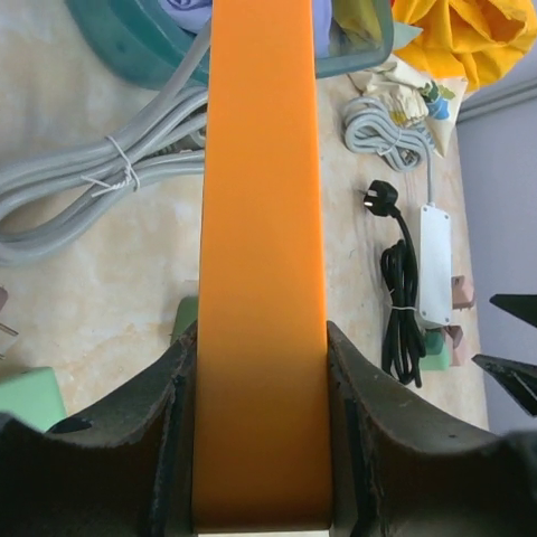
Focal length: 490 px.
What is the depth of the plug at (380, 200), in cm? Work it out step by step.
Physical size: about 4.2 cm
Endpoints: (380, 180), (380, 216)
Size in pixels = 216 - 180 = 36 px
Distance = focal length * physical size / size in pixels = 490 * 4.2 / 36 = 57.2 cm
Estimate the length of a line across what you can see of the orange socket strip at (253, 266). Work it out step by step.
Physical size: about 3.0 cm
Endpoints: (200, 266), (323, 266)
Size in pixels = 323 - 200 = 123 px
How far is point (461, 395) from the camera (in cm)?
72.9
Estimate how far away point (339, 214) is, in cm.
52.6
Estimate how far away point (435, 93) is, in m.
0.592
